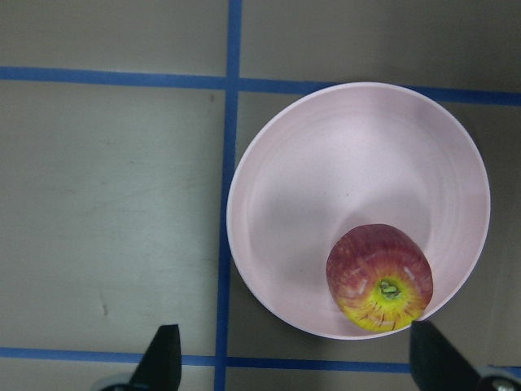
Input: Hit the bowl at pixel (359, 154) from its right side, as seen in the image: would it move toward the picture's middle? Format: JSON
Output: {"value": "yes"}
Input: After spinning the image a full circle, would the apple at pixel (378, 274) lie right or left of centre? Format: JSON
Output: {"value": "right"}
